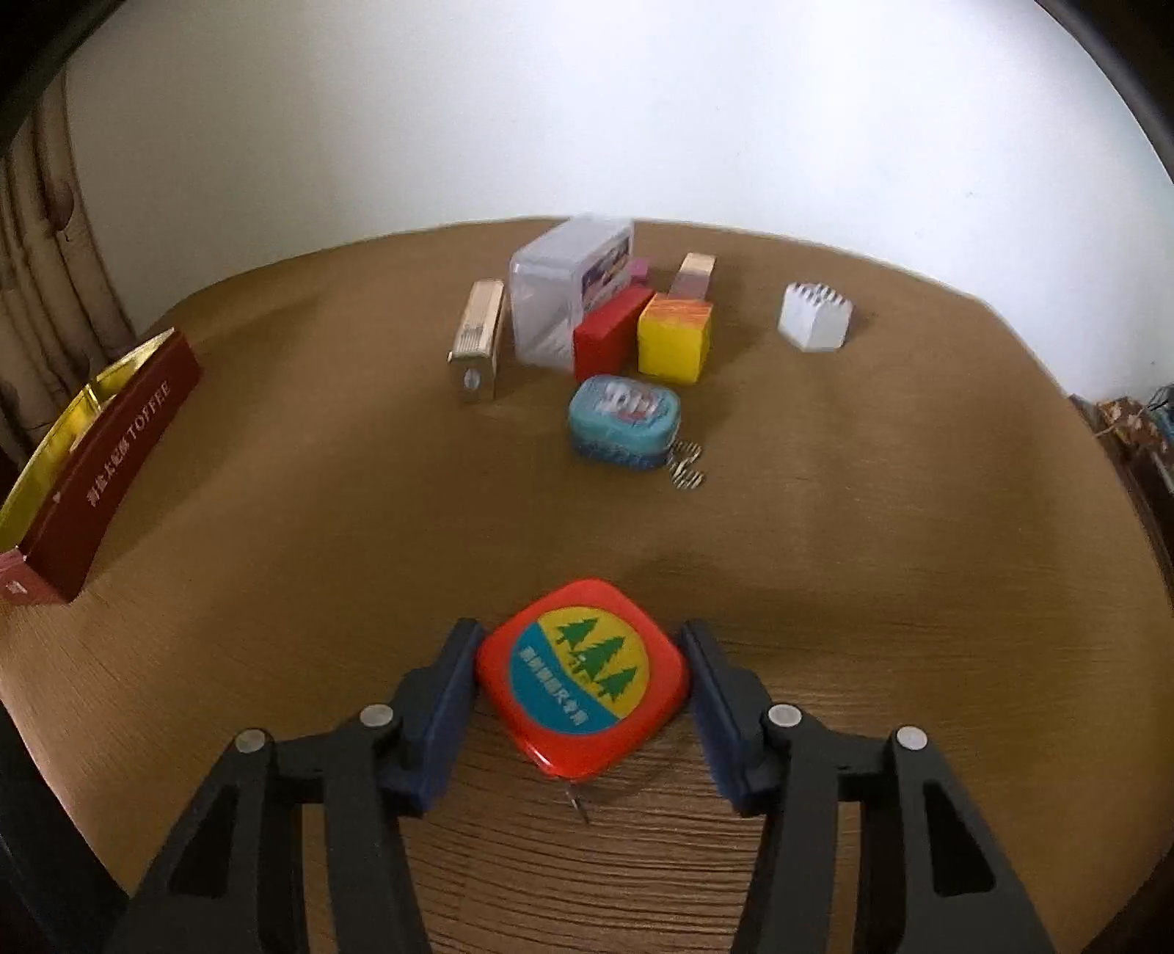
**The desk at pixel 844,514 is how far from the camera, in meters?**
0.156 m, roughly.

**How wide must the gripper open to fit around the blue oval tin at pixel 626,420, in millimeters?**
Probably around 42 mm.

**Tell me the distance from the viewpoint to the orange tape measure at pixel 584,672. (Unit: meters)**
I'd say 0.098 m.

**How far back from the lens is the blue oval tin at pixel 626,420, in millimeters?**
It's 166 mm away.

